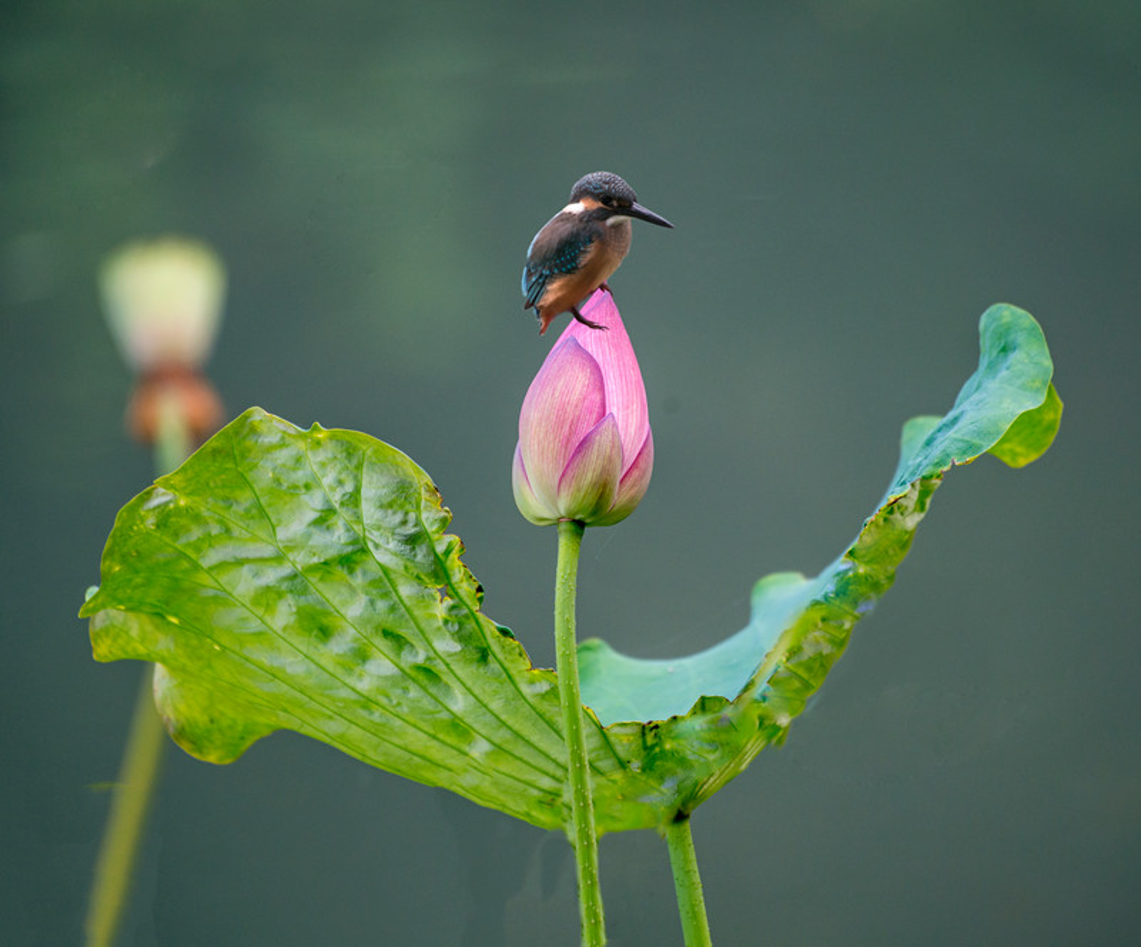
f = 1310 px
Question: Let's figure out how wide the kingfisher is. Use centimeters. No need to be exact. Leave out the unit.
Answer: 5

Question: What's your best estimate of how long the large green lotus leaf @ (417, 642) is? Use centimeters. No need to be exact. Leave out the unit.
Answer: 61

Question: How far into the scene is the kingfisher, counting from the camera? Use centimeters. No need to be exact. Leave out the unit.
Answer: 77

